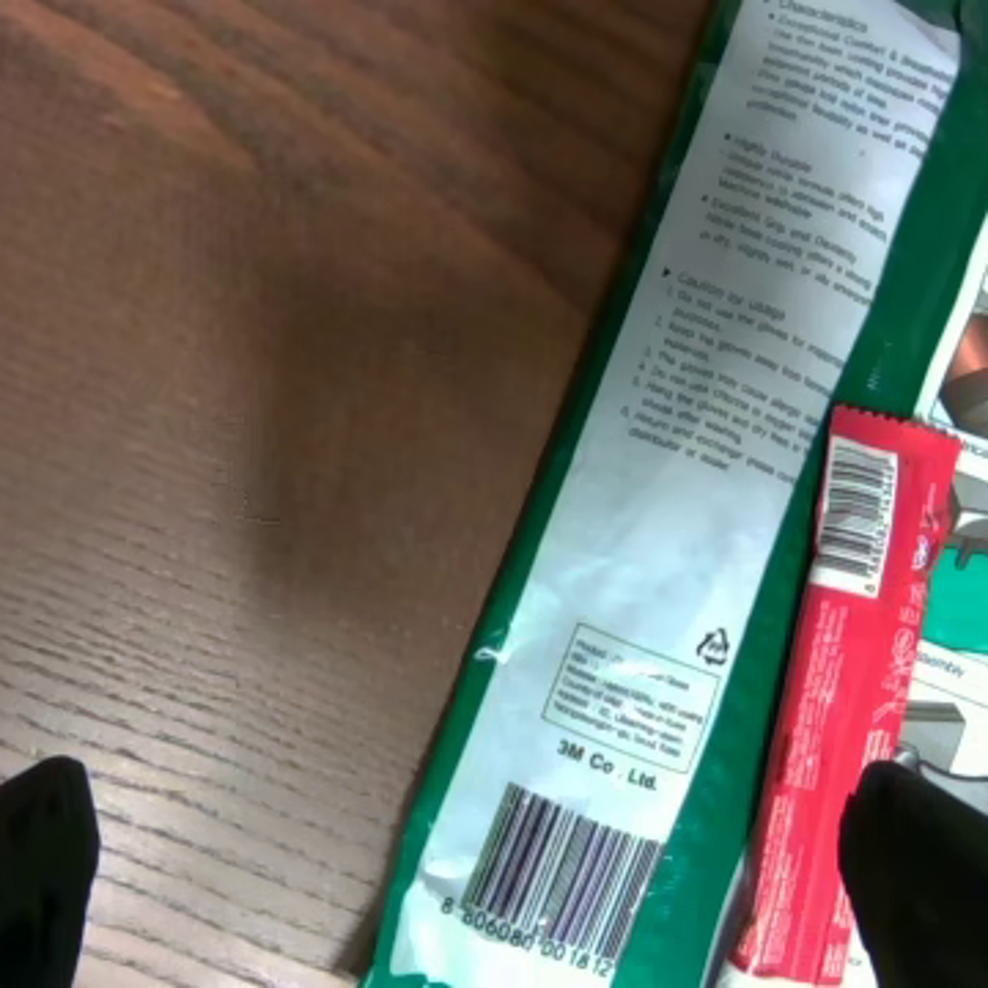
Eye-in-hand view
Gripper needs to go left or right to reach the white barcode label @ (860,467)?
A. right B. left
A

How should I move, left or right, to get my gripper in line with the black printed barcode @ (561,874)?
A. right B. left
A

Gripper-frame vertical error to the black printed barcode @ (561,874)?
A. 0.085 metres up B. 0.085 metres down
B

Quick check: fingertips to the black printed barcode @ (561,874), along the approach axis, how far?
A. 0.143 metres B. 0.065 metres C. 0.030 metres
B

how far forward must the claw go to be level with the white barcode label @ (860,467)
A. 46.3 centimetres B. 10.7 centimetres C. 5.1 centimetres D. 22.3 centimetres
B

